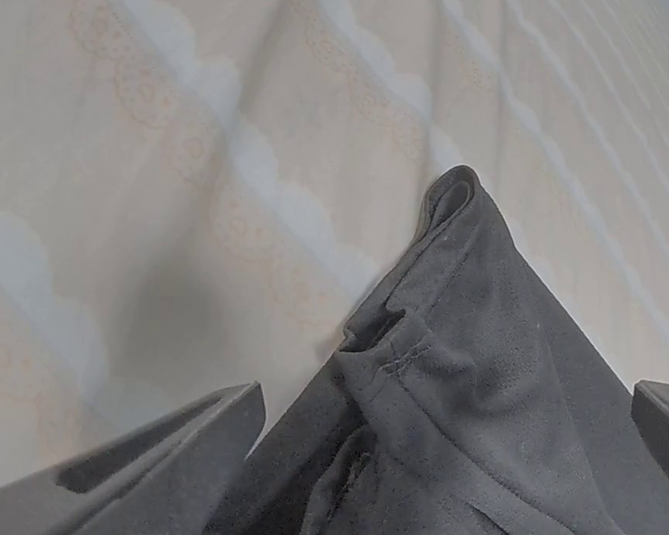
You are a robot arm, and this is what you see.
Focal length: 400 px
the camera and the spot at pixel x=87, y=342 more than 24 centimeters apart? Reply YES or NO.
NO
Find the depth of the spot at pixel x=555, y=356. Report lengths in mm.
Looks like 169 millimeters.
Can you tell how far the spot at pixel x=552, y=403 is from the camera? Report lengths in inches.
It's about 5.9 inches away.
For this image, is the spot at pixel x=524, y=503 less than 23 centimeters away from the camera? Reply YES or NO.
YES
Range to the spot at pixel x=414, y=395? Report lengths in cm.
It's 12.6 centimeters away.
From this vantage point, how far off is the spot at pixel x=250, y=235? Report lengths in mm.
129 millimeters from the camera.
